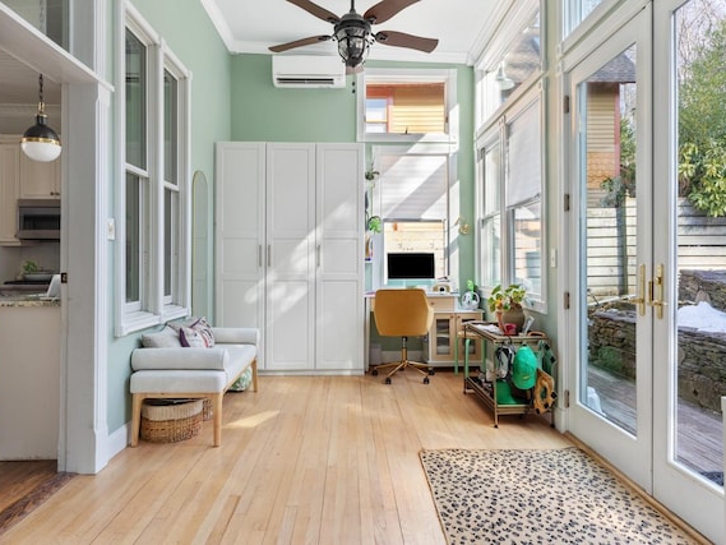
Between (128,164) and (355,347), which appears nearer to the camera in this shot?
(128,164)

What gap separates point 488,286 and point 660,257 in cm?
288

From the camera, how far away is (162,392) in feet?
9.49

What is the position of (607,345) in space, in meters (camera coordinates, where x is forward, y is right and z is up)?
(2.72, 1.41, -0.42)

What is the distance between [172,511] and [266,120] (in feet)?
14.2

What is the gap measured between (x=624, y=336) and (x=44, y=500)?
3.06 metres

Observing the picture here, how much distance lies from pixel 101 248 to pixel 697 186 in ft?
9.69

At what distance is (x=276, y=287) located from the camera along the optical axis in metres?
4.78

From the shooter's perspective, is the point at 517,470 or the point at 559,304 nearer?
the point at 517,470

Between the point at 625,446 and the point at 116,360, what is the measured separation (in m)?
2.91

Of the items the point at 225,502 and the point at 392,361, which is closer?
the point at 225,502

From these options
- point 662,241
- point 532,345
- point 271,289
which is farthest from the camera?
point 271,289

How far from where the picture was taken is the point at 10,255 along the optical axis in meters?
5.30

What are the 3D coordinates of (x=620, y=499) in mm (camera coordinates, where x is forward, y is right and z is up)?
(2264, 1237, -1091)

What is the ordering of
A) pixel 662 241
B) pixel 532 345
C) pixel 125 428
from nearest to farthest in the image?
pixel 662 241 → pixel 125 428 → pixel 532 345

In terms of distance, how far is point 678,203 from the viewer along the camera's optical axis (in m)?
2.14

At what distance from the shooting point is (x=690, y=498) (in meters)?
2.01

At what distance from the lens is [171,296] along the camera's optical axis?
384cm

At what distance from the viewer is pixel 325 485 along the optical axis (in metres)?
2.40

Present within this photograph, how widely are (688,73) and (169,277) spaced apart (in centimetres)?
358

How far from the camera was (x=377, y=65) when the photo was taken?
5.47m

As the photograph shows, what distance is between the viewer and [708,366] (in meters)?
1.97

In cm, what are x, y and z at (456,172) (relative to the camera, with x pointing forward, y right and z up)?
(547, 109, 116)
